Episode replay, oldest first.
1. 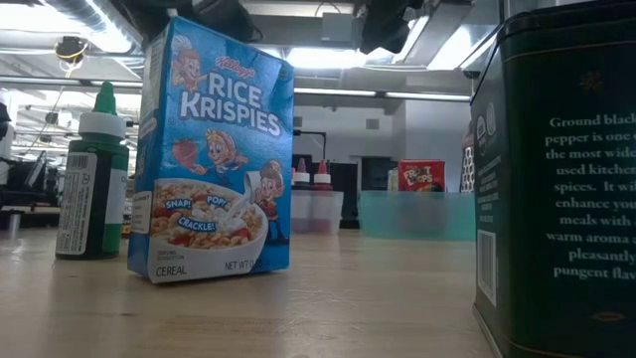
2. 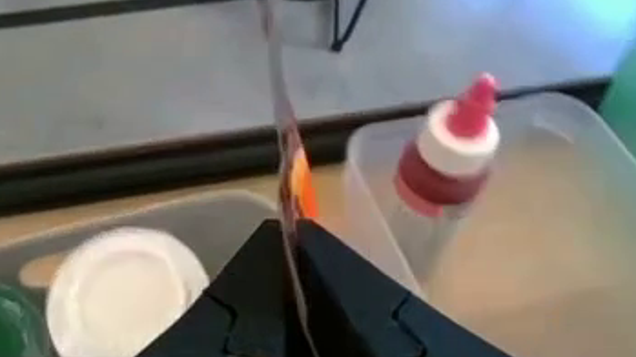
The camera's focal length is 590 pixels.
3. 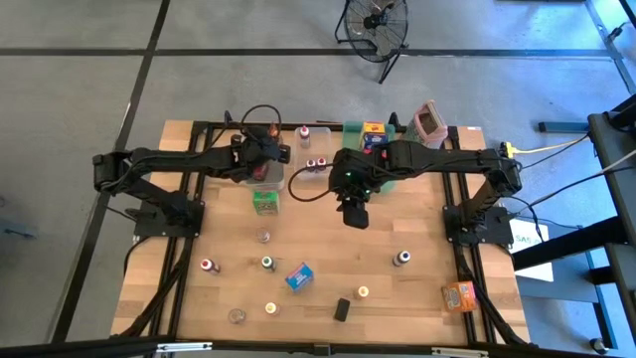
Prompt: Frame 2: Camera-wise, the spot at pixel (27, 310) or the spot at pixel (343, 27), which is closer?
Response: The spot at pixel (27, 310)

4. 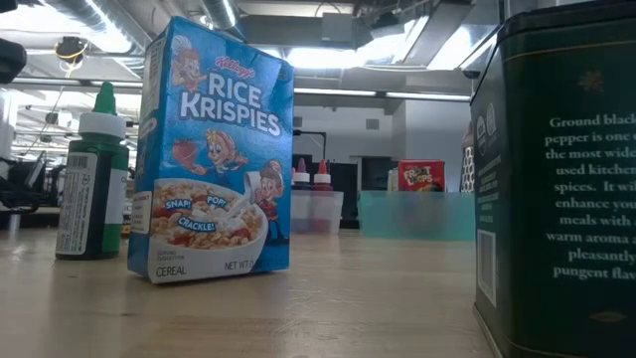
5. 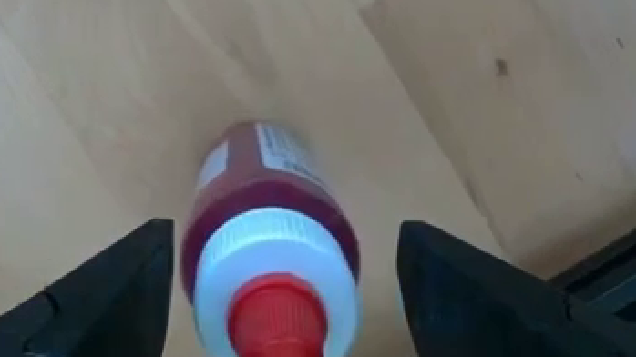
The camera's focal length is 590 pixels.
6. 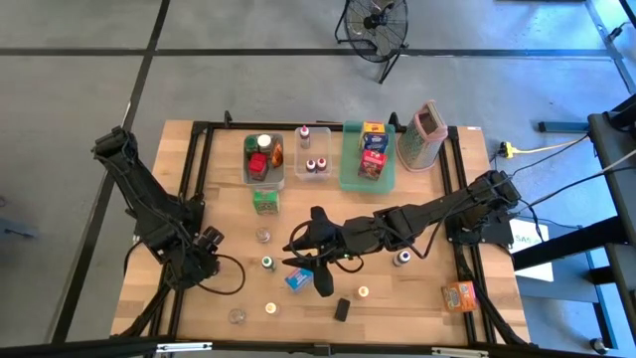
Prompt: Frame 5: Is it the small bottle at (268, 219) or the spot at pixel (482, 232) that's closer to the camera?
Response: The small bottle at (268, 219)

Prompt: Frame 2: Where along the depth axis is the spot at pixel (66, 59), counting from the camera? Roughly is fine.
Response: Approx. 150 cm

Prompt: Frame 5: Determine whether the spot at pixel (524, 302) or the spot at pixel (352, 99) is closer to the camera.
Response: The spot at pixel (524, 302)

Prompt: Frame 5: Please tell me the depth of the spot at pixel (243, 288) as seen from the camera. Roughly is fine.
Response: Approx. 9 cm

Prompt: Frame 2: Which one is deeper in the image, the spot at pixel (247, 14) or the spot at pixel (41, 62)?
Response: The spot at pixel (247, 14)

